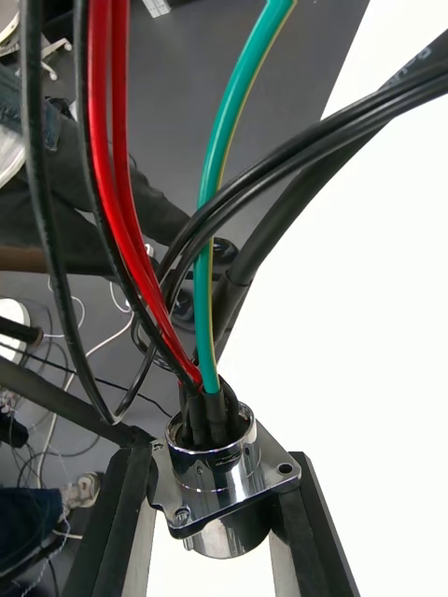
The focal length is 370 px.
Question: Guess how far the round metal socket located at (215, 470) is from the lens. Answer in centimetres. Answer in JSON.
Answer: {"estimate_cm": 9.2}

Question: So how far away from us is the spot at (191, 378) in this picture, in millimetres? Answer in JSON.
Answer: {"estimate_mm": 94}

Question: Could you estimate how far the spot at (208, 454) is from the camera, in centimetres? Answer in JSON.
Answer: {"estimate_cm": 9.2}

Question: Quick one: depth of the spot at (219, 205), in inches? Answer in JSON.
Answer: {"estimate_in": 3.0}

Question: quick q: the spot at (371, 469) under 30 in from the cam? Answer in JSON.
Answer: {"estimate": true}

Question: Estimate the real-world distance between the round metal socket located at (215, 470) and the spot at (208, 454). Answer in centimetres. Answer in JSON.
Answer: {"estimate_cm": 0.4}

